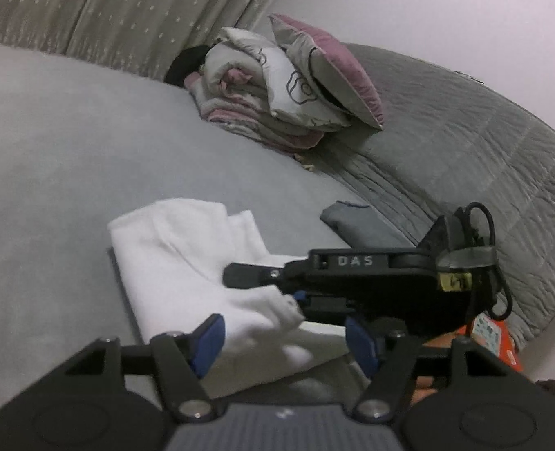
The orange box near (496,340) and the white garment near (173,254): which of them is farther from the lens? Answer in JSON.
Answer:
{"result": "orange box"}
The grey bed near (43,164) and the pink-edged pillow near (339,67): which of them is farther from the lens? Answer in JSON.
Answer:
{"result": "pink-edged pillow"}
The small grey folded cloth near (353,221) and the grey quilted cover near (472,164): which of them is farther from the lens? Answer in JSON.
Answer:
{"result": "grey quilted cover"}
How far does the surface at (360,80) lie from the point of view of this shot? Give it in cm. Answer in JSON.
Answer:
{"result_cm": 89.4}
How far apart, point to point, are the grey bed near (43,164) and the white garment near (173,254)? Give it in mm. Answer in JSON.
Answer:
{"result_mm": 269}
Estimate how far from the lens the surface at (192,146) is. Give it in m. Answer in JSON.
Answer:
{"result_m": 0.657}
